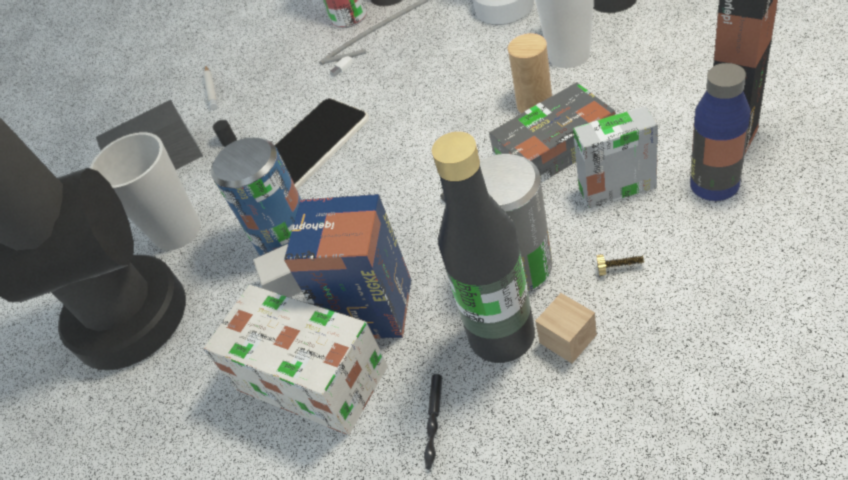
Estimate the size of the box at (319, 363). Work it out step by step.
Actual span ≈ 14.4 cm
Endpoints: (221, 324), (376, 386)
Span in the image = √((376 − 221)² + (386 − 324)²) = 167 px
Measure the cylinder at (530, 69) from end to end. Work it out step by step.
Actual span ≈ 7.5 cm
Endpoints: (525, 34), (536, 104)
Span in the image = √((536 − 525)² + (104 − 34)²) = 71 px
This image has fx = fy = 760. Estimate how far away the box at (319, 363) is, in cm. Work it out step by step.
Distance from the camera = focal length × actual span / span in the image = 760 × 14.4 / 167 = 65.5 cm
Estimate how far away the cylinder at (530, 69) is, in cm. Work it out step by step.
Distance from the camera = focal length × actual span / span in the image = 760 × 7.5 / 71 = 80.3 cm
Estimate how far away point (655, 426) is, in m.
0.59
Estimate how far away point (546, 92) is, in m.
0.83
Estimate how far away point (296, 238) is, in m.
0.63
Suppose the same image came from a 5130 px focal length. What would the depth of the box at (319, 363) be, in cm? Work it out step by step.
Distance from the camera = focal length × actual span / span in the image = 5130 × 14.4 / 167 = 442.3 cm
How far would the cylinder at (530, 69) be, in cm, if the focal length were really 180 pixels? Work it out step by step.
Distance from the camera = focal length × actual span / span in the image = 180 × 7.5 / 71 = 19.0 cm
